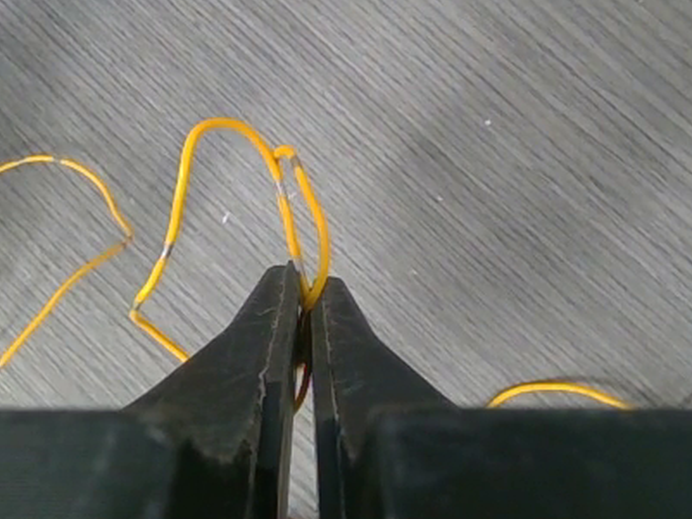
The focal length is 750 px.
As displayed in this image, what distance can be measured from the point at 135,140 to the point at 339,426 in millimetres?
185

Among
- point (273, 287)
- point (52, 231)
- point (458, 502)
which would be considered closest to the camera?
point (458, 502)

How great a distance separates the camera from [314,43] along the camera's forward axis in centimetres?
21.8

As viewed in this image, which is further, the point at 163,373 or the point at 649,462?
the point at 163,373

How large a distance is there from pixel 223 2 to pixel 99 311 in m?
0.111

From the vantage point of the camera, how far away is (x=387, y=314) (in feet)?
0.757

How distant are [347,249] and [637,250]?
0.083 metres

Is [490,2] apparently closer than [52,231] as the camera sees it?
Yes

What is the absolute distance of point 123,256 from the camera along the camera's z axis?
0.247 metres

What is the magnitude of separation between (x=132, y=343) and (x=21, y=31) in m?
0.111

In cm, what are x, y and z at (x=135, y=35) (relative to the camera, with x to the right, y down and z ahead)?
(-6.7, -7.1, 23.0)

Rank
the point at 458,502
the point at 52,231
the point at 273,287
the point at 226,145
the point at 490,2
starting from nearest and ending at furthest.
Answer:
the point at 458,502 → the point at 273,287 → the point at 490,2 → the point at 226,145 → the point at 52,231

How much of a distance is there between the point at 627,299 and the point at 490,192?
4.8 cm

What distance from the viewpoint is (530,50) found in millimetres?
205

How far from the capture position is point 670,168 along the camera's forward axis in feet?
0.670

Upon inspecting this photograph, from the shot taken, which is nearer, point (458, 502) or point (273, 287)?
point (458, 502)

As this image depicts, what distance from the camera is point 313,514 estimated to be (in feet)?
0.821

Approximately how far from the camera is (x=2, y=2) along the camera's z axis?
0.238m

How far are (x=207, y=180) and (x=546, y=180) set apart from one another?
0.103 m

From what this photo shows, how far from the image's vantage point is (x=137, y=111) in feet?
0.771

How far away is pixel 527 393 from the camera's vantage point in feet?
0.739

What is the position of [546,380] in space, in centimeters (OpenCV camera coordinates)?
(5.8, 3.5, 22.3)

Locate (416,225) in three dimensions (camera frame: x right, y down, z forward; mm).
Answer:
(21, -11, 223)
